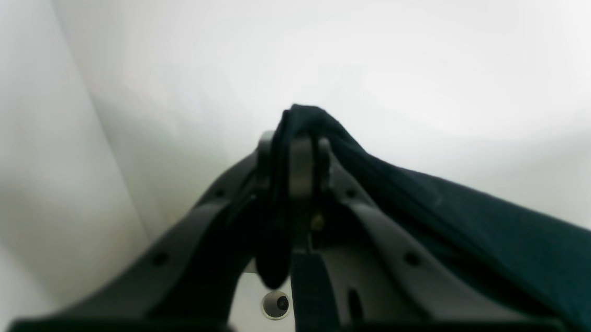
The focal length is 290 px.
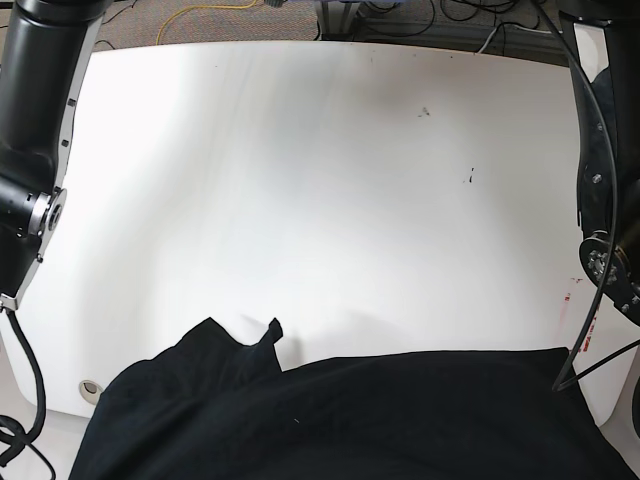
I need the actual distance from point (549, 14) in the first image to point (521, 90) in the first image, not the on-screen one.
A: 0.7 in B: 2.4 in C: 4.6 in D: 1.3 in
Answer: C
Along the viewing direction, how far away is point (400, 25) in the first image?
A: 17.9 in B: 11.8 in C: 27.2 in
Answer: A
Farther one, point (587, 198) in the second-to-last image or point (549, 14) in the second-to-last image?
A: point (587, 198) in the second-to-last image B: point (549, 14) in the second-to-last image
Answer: A
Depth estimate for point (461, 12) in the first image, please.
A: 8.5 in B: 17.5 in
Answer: B
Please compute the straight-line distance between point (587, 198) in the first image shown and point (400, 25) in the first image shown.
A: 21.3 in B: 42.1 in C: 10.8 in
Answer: A
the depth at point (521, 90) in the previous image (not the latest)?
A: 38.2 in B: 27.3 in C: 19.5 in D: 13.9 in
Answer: C
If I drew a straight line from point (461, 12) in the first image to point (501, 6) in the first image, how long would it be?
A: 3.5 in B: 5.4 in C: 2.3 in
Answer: C
